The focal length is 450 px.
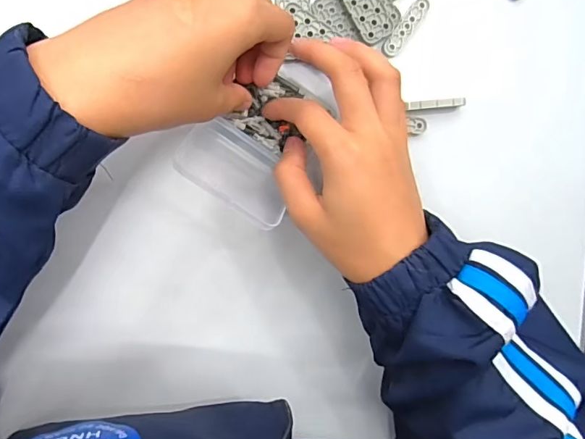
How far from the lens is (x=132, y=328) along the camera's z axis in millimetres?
321

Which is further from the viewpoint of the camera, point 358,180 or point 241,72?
point 241,72

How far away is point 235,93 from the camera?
0.252 m

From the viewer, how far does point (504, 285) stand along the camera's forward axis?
0.251 meters

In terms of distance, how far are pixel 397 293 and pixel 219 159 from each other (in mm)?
149

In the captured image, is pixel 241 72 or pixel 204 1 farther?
pixel 241 72

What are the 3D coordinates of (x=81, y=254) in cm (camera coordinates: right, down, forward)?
(-14.6, 2.4, 30.4)

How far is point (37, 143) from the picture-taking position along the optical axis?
169 mm

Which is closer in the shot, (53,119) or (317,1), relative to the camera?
(53,119)

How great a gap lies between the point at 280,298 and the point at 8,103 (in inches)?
8.83

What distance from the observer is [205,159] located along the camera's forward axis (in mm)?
313

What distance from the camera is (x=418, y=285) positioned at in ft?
0.838

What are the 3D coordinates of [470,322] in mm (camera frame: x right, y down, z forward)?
(93, 54, 253)

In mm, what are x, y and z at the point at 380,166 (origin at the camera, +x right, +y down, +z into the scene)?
(48, -30, 251)

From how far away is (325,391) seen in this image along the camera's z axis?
13.82 inches

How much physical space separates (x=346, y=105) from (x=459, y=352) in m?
0.147

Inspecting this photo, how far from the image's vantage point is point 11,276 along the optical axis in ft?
0.646

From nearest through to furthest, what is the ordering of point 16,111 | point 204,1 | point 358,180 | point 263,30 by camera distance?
point 16,111
point 204,1
point 263,30
point 358,180

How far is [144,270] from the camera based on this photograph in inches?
12.44

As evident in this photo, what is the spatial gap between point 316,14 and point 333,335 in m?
0.231

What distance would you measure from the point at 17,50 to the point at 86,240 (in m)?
0.163

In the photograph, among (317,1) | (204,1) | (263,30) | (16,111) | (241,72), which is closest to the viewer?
(16,111)

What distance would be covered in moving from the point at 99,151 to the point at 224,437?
0.520ft
